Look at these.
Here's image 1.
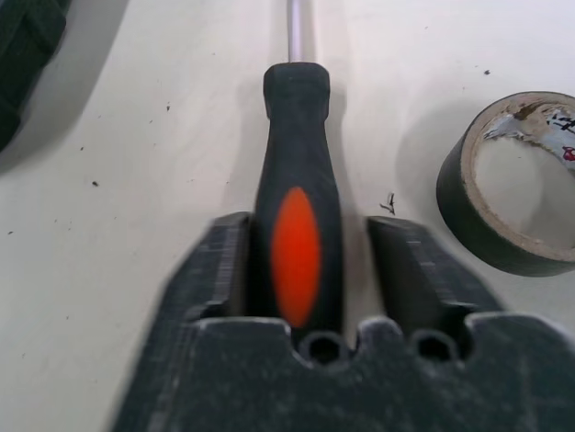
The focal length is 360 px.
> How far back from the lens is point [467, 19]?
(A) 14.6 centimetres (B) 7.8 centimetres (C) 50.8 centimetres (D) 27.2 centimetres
A
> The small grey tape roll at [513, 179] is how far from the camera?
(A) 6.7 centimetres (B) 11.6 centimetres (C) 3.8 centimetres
B
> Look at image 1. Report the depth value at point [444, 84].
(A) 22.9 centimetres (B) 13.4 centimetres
B
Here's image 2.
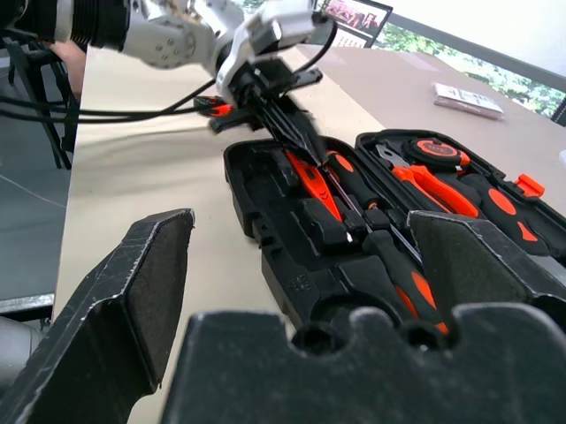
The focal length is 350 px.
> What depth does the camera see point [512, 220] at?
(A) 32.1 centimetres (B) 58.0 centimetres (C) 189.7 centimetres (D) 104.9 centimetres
A
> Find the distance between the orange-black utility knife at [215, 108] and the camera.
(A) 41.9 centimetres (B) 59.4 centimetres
A
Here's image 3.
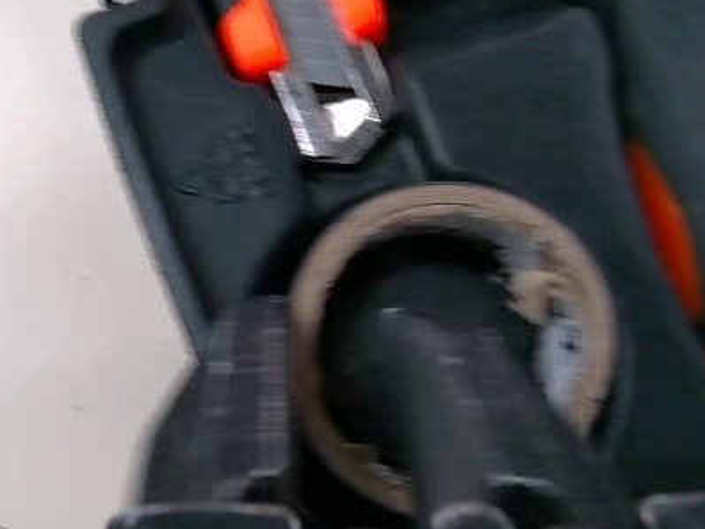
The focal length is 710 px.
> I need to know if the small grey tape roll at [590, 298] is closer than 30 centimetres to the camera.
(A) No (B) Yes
B
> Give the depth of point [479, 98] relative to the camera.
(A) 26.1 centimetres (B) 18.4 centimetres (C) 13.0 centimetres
C
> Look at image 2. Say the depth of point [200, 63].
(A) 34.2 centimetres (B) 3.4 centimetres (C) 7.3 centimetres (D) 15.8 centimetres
A
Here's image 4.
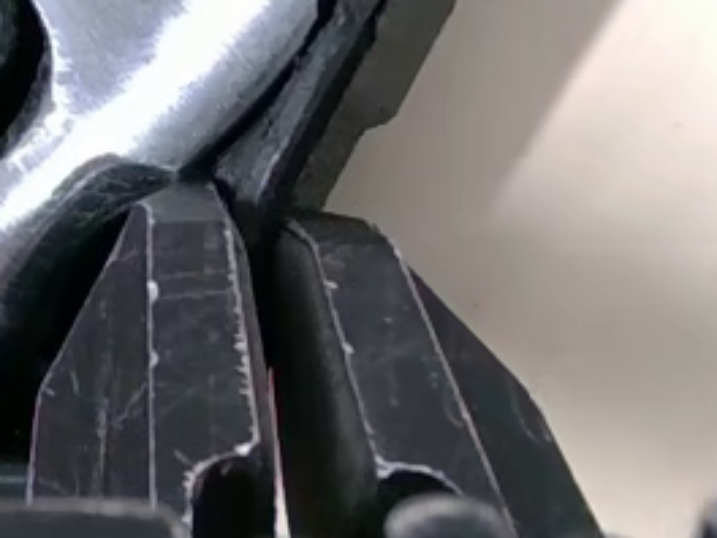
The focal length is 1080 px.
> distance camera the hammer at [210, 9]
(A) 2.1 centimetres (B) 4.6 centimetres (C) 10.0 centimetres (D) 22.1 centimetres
C
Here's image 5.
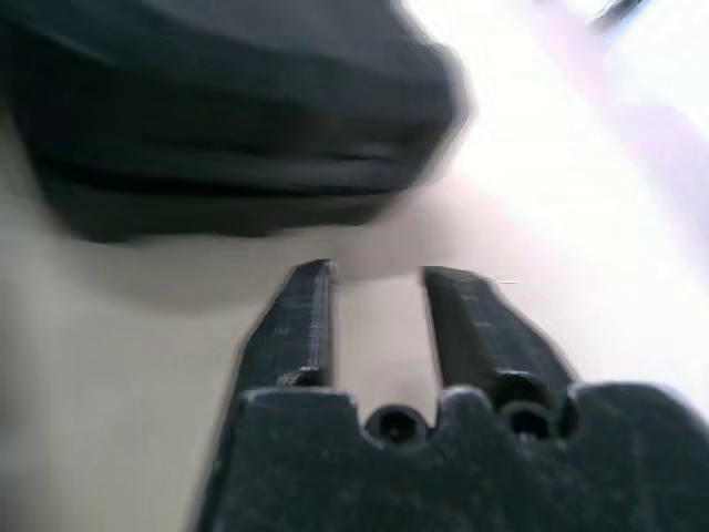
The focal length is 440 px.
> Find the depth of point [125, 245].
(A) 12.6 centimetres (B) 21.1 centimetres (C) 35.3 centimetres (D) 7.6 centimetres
A
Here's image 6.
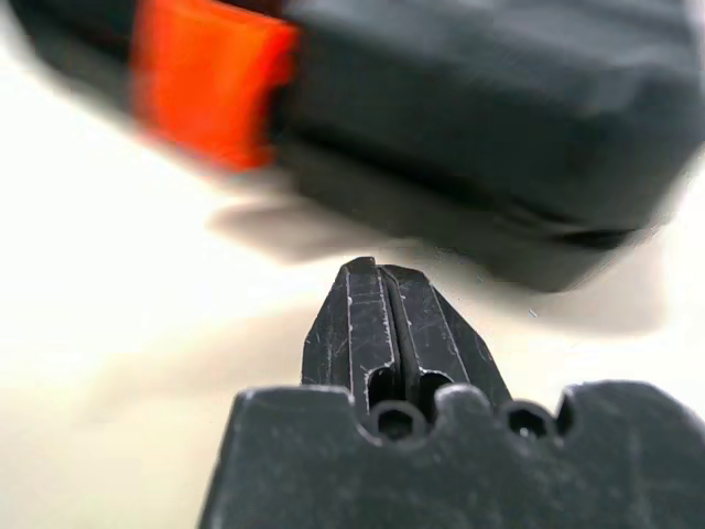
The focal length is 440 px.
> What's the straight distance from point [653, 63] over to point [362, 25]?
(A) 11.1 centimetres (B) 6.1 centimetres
B
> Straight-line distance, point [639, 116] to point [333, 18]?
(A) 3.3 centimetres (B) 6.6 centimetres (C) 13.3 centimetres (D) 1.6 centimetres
B
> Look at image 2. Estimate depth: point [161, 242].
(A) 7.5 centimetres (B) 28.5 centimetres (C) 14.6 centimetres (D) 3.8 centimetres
A
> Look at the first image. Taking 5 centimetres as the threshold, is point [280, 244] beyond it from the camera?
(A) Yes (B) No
A
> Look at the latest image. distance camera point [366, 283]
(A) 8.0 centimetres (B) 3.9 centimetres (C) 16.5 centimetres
A
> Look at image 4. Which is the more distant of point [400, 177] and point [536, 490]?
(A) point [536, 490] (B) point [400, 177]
B
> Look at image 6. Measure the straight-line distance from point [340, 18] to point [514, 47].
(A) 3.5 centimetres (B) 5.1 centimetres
A
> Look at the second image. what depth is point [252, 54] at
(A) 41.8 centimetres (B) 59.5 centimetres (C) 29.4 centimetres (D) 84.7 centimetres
C
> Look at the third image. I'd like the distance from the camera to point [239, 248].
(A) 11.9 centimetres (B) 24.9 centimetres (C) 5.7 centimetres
A
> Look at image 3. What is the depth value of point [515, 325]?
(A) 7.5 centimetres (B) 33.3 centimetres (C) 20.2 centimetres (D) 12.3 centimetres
D
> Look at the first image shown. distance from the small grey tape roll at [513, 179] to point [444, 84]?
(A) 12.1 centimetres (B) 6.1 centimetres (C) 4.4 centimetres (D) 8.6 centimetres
C
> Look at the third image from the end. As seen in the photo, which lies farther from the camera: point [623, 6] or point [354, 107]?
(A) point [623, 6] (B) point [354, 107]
A
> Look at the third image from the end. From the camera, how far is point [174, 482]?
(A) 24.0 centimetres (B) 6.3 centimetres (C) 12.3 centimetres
B
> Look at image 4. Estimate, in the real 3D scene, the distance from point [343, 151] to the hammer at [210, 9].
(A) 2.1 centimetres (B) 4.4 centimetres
A
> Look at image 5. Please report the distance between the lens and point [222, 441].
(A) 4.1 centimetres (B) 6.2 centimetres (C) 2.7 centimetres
B
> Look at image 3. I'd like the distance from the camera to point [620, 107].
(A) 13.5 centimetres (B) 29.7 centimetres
A
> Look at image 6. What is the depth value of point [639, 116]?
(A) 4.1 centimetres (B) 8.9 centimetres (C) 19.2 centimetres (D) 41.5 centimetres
B
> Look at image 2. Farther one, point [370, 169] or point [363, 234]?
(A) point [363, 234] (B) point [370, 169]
B
